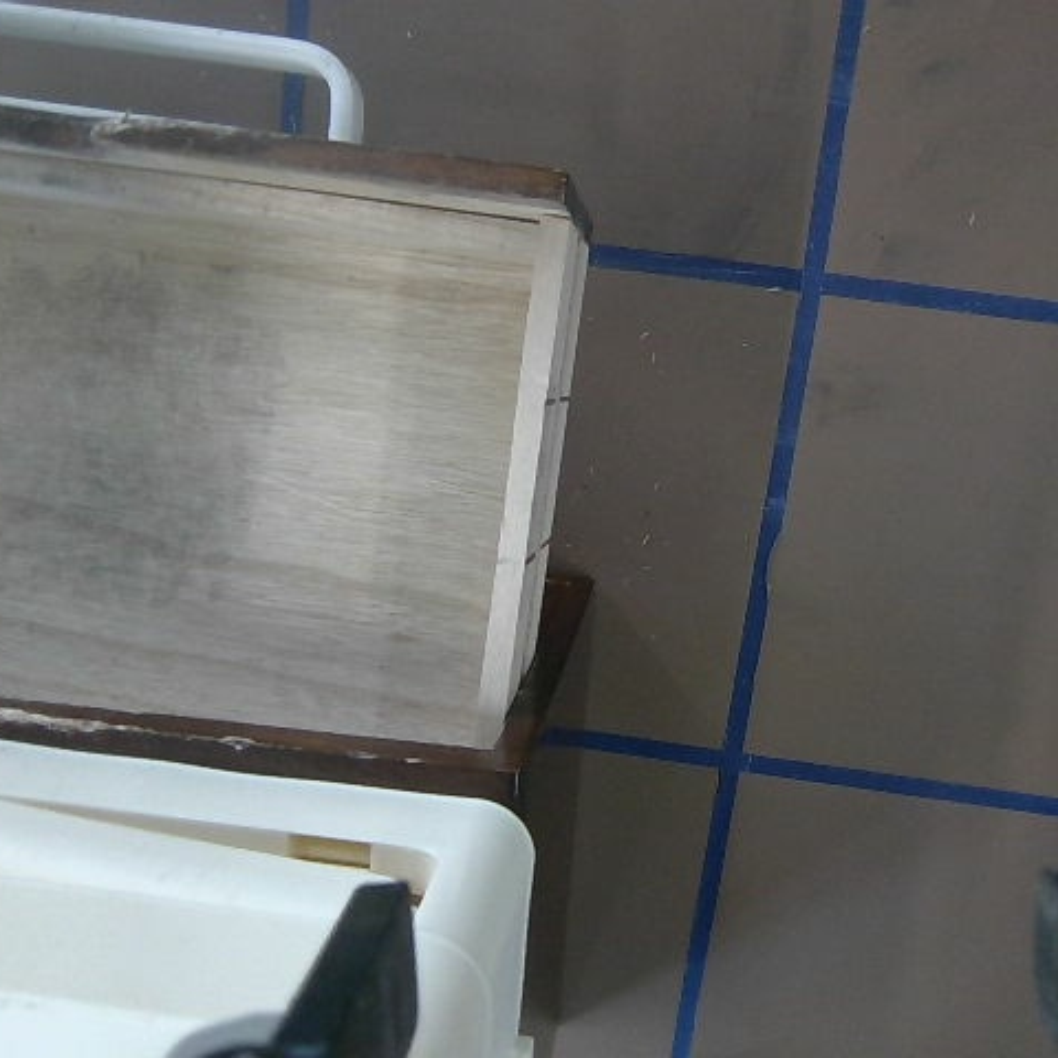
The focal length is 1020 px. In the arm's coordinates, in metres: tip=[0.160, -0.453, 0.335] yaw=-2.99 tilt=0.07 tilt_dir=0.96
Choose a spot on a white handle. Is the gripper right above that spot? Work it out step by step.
White handle: at (320, 60)
Going straight down, the gripper lands at: (706, 541)
Error right in the image ≈ -0.118 m
Error up in the image ≈ 0.182 m
Image right, in the arm's axes = (cos(yaw), sin(yaw)) = (cos(-2.99), sin(-2.99)) = (-0.989, -0.151)
Image up, in the arm's axes = (-sin(yaw), cos(yaw)) = (0.151, -0.989)
Move = error right × image right + error up × image up = -0.118 × (-0.989, -0.151) + 0.182 × (0.151, -0.989) = (0.144, -0.162) m
Goal = tip + move = (0.160, -0.453) + (0.144, -0.162) = (0.304, -0.615) m
Length of the move = √(0.144² + (-0.162)²) = 0.217 m
Lined up (within 0.02 m)? 0.217 ≥ 0.02, so no
